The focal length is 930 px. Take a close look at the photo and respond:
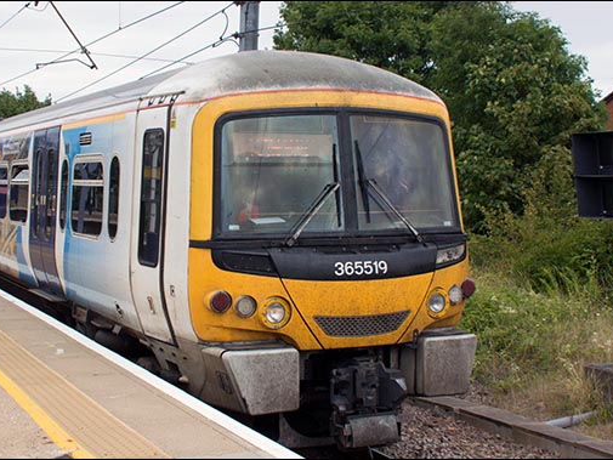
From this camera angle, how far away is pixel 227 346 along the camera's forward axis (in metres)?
6.63

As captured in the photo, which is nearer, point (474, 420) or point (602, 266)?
point (474, 420)

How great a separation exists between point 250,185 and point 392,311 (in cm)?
140

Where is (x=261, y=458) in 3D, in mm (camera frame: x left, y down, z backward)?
(254, 1292, -5275)

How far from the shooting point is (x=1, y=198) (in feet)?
42.3

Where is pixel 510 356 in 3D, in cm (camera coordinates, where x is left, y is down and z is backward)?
(-207, 128, -956)

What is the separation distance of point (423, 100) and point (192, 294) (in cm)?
253

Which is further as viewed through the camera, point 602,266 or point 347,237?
point 602,266

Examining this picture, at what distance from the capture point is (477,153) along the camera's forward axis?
18621 mm

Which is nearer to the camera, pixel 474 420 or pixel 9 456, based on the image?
pixel 9 456

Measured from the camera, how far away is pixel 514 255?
14262 millimetres

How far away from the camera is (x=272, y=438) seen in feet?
23.4

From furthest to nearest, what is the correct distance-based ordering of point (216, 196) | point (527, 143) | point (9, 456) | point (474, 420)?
point (527, 143) > point (474, 420) > point (216, 196) > point (9, 456)

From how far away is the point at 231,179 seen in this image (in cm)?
673

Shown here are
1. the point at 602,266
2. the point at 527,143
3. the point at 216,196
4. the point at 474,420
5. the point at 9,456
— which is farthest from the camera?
the point at 527,143

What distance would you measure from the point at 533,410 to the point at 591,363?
32.7 inches

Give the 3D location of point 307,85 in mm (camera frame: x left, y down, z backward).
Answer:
(-9, -1089, -7039)

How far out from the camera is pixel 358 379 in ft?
21.9

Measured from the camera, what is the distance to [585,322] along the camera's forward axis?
9.81m

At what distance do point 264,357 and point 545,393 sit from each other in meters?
3.00

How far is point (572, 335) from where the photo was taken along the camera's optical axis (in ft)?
30.9

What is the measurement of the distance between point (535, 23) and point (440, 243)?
13556 mm

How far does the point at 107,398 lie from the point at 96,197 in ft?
9.08
